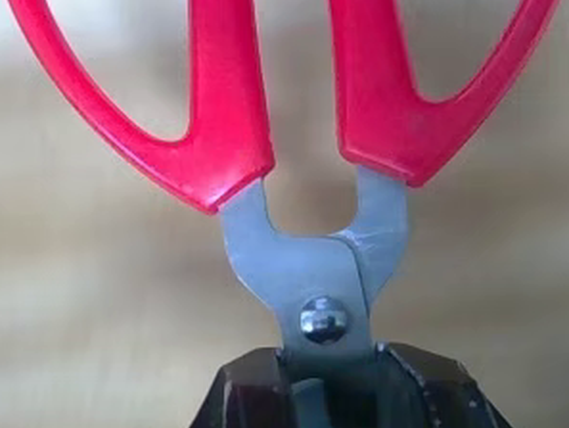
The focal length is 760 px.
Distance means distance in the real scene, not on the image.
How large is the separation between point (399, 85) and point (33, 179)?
8.7 cm

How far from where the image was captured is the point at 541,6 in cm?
10.8

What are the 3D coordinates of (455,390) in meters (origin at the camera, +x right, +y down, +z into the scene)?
(0.019, 0.019, 0.081)

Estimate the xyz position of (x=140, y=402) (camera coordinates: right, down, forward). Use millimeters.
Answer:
(-28, 36, 141)

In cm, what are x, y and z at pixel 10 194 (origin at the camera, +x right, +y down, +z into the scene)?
(-5.6, -0.4, 15.5)

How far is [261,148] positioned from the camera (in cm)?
10.0

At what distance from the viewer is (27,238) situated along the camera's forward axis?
15.2cm

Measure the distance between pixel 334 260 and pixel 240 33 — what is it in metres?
0.03

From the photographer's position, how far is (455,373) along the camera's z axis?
0.281ft

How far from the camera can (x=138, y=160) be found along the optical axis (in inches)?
4.02

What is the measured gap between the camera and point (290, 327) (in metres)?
0.10

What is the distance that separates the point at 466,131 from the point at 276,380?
0.137 ft

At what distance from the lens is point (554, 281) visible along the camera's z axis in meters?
0.14

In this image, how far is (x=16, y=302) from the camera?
149mm

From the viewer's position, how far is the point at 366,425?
0.10m

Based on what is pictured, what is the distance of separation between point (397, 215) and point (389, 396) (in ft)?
0.08
